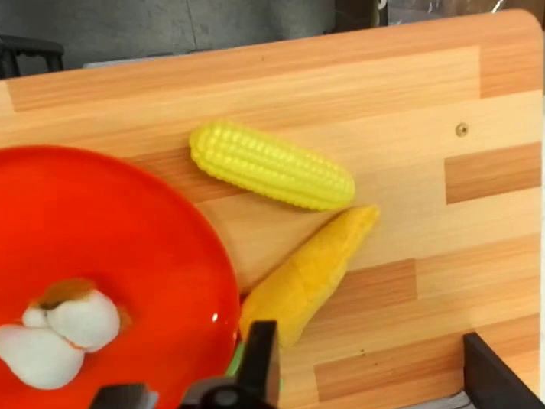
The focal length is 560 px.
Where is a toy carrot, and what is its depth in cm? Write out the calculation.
Pixel: (312, 276)
Opposite edges: (287, 257), (334, 292)
Apparent span = sqrt((334 - 287)^2 + (292 - 257)^2) = 59 px
True span ≈ 3.4 cm
Distance = focal length * true span / apparent span = 560 * 3.4 / 59 = 32.3 cm
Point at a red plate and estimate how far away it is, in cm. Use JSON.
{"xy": [40, 215], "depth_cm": 29.6}
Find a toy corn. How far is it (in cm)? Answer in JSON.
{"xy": [273, 167], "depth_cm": 28.5}
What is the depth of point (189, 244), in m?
0.316
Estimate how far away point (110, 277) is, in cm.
31.5
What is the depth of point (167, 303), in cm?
32.6
